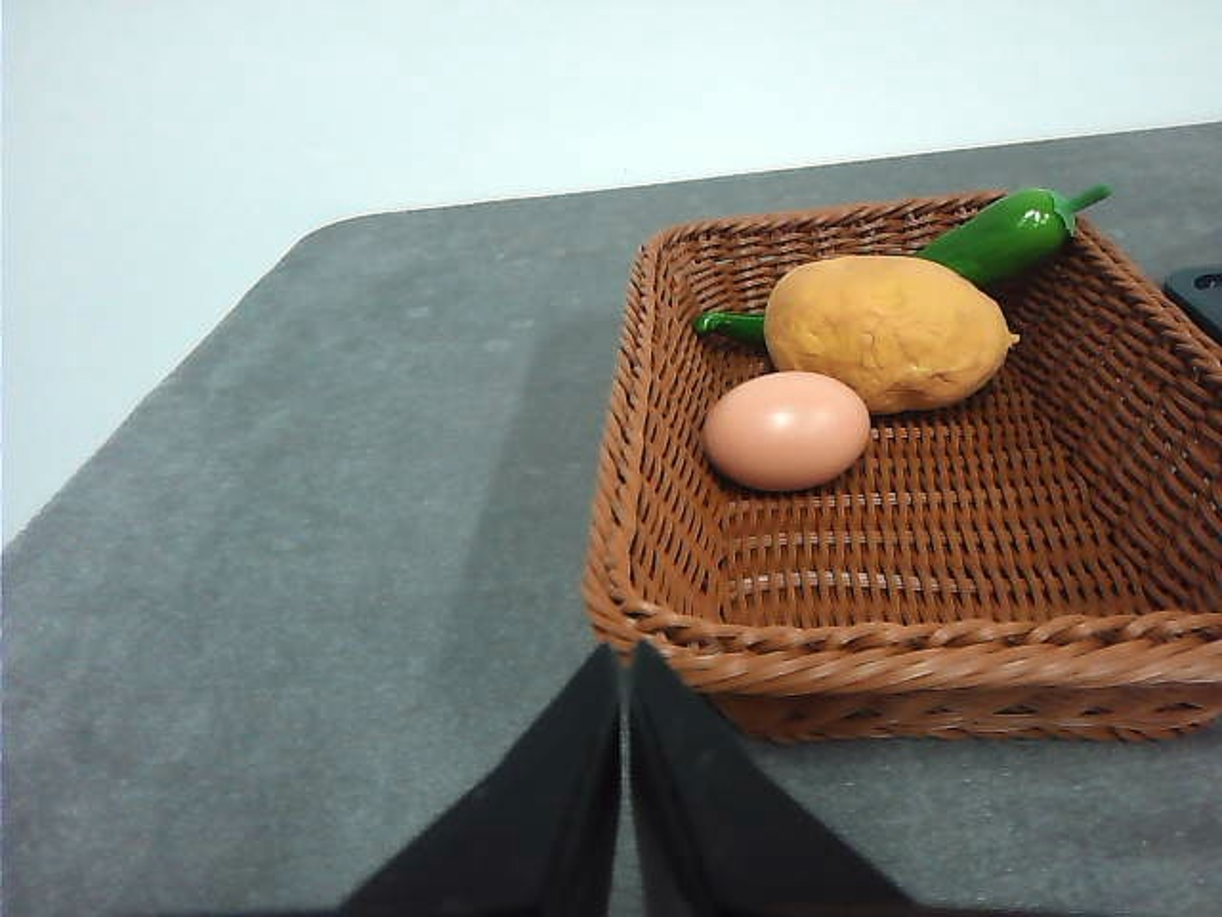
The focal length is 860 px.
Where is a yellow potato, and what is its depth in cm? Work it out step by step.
Location: (898, 325)
Edge pixels: (764, 334), (1011, 334)
Apparent span = 1011 - 764 = 247 px
Real span: about 9.2 cm
Distance from the camera = focal length * real span / apparent span = 860 * 9.2 / 247 = 32.0 cm
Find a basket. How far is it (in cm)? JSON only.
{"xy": [1007, 574], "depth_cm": 27.9}
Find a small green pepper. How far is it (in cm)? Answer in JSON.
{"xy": [1028, 224], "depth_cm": 35.9}
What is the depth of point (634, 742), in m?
0.12
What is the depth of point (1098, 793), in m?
0.22
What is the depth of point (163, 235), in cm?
72.3
